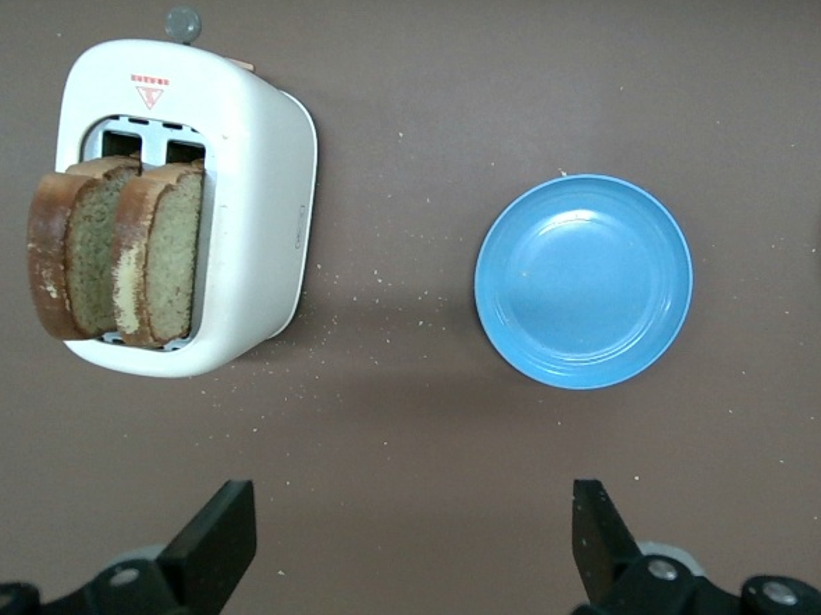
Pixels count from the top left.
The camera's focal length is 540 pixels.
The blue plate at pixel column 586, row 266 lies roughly 14.9 in from the fingertips.
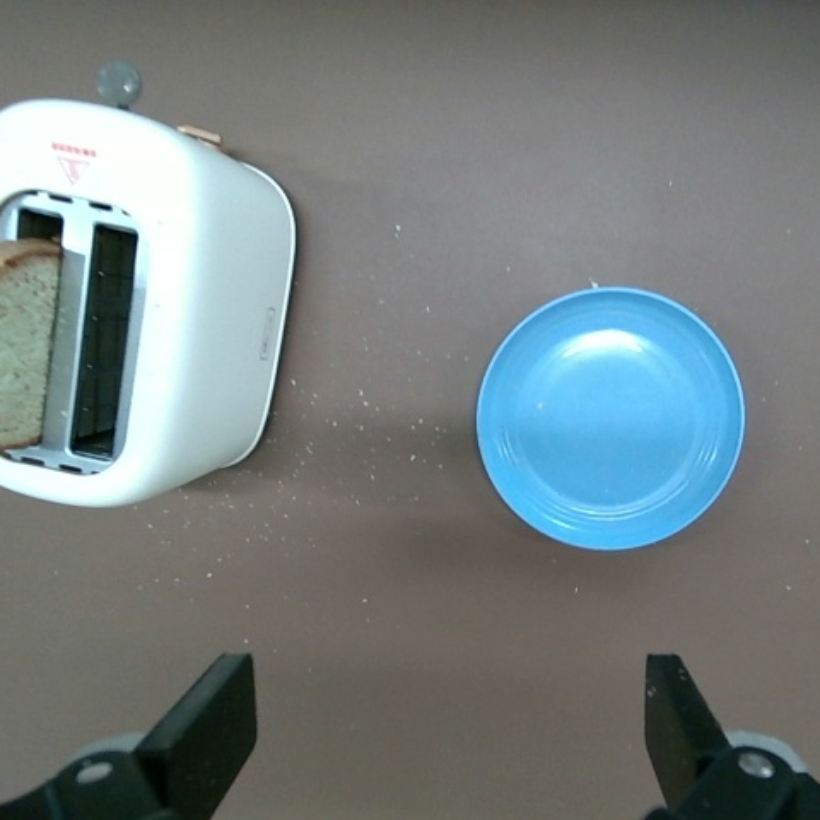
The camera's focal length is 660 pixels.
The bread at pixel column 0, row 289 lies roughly 11.8 in from the fingertips.
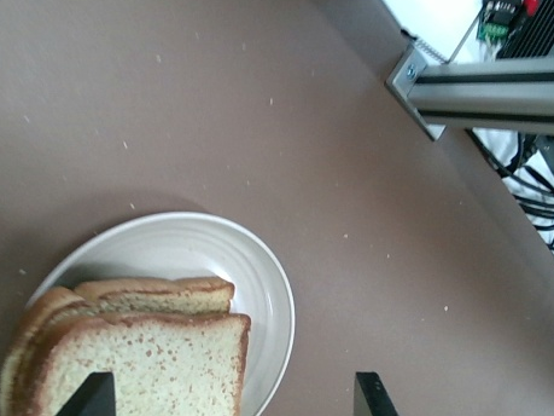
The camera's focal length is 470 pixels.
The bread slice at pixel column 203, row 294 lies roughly 6.6 in from the fingertips.
